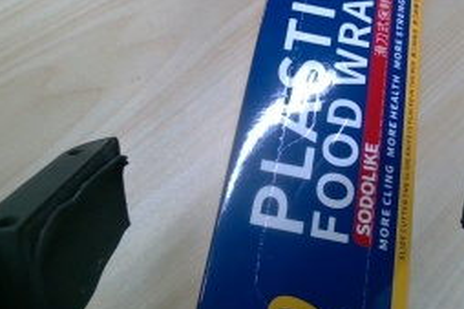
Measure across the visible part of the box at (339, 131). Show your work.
Actual size ≈ 5.0 cm
Edge pixels: (238, 126), (415, 135)
Size in the image = √((415 − 238)² + (135 − 126)²) = 177 px
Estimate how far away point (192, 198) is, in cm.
15.2
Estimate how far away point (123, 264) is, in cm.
14.1
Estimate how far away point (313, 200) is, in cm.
10.3
